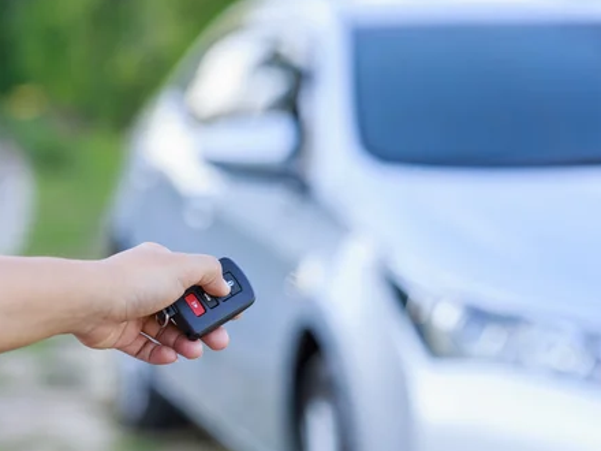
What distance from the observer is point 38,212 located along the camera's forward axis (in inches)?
709

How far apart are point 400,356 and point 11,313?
2472mm

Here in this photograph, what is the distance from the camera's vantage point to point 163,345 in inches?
116

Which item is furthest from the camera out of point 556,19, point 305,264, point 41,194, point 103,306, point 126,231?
point 41,194

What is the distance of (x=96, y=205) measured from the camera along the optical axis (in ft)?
62.0

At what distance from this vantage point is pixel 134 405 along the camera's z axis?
26.6 ft

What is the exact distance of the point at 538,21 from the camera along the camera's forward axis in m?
6.70

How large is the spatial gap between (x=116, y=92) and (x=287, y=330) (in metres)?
25.6

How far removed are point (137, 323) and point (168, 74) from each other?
86.1ft

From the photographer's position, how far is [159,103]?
8.51 m

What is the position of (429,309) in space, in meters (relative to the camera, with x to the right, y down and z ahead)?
(0.29, 0.19, 4.88)

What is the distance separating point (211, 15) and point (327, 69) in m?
22.4

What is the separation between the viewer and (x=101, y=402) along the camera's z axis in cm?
891

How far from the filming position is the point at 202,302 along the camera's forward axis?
283 cm

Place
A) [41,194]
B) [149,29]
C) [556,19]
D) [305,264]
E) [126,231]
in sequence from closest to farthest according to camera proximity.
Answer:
[305,264] → [556,19] → [126,231] → [41,194] → [149,29]

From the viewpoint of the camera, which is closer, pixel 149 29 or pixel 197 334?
pixel 197 334

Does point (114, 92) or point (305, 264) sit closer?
point (305, 264)

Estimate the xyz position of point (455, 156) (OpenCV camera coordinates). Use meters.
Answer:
(0.42, -0.19, 5.91)

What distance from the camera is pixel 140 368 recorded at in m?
7.96

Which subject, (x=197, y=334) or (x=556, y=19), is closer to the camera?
(x=197, y=334)

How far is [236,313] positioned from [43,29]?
32936 mm

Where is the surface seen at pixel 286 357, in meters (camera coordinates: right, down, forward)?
(-0.04, 0.35, 5.76)

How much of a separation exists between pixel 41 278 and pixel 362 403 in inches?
102
